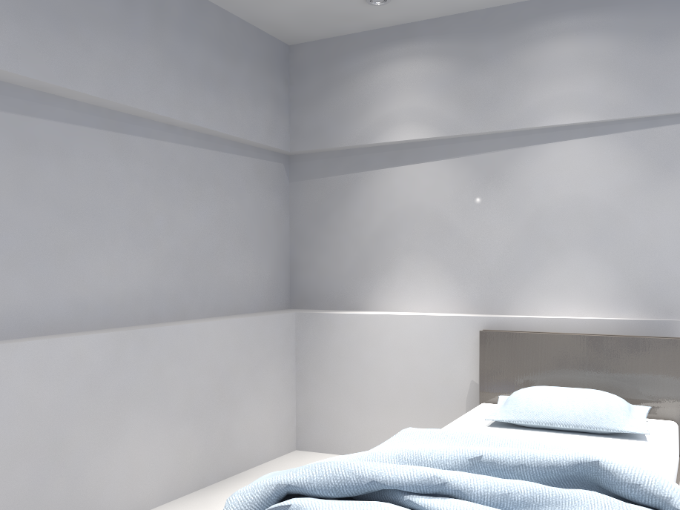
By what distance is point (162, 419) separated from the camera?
11.0ft

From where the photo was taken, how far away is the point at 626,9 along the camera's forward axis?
3590 mm

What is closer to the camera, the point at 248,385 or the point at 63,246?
the point at 63,246

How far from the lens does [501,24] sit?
3.90 m

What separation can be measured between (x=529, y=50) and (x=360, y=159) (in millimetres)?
1273

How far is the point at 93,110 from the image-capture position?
3206mm

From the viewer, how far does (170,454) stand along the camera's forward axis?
3403mm

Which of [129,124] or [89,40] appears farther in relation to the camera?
[129,124]

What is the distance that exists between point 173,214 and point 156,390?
0.97m

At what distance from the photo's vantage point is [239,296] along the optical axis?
4.19 metres

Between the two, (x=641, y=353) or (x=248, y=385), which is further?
(x=248, y=385)

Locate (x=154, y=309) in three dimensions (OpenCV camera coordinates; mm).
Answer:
(-997, 293, 3542)

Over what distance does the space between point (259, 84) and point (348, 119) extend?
0.63 meters

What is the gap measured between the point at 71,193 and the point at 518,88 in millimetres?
2532

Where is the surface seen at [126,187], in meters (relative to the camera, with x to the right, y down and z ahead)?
(-1.10, -0.35, 3.38)

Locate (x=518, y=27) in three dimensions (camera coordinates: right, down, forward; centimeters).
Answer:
(105, -135, 386)

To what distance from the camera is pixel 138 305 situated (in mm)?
3442

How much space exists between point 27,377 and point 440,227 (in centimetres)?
249

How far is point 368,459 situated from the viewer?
7.71 ft

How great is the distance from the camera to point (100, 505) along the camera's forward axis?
9.96 ft

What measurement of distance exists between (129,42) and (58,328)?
4.68 ft

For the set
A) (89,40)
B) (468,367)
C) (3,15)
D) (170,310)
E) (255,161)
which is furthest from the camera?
(255,161)

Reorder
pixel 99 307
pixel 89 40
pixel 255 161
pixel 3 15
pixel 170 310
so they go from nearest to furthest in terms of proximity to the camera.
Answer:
pixel 3 15
pixel 89 40
pixel 99 307
pixel 170 310
pixel 255 161
